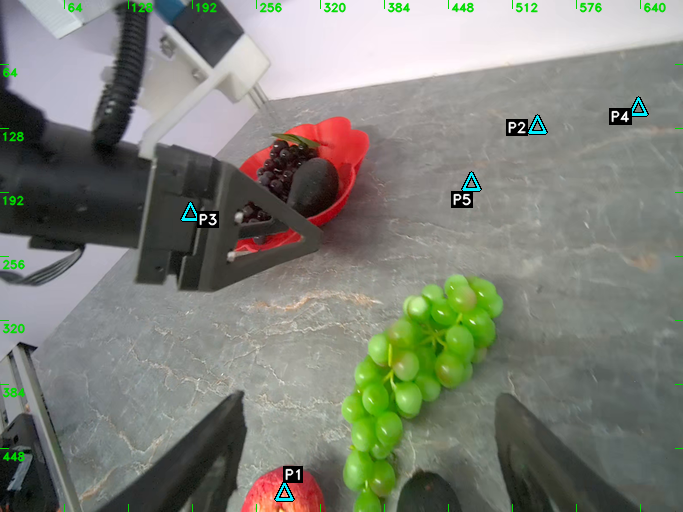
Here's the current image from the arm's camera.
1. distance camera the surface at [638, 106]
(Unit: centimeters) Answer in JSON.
{"value_cm": 27.2}
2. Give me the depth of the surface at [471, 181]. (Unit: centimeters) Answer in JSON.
{"value_cm": 32.1}
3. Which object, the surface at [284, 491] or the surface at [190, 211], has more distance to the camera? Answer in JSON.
{"value": "surface at [284, 491]"}
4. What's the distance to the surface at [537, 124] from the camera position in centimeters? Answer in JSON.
{"value_cm": 32.2}
